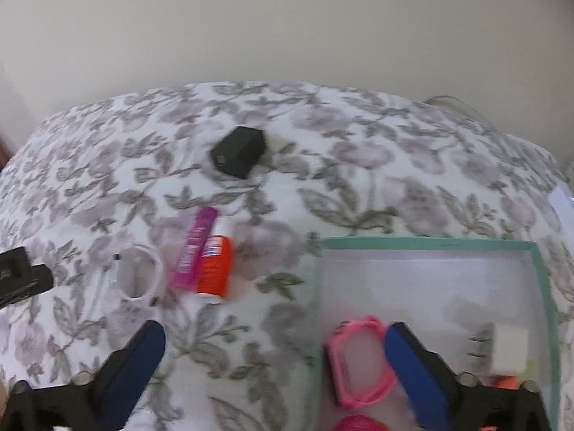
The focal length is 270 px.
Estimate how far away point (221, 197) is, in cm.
26.6
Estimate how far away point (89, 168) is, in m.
0.333
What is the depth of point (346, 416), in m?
0.154
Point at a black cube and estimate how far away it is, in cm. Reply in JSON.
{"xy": [240, 152], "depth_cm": 25.4}
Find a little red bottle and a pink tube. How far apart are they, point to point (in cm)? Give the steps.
Little red bottle: at (215, 265), depth ≈ 20.8 cm
Pink tube: at (195, 254), depth ≈ 22.5 cm
Gap in the image plane ≈ 2.4 cm
Depth gap = 22.5 − 20.8 = 1.7 cm
Distance = √(gap in the image plane² + depth gap²) = √(2.4² + 1.7²) = 2.9 cm
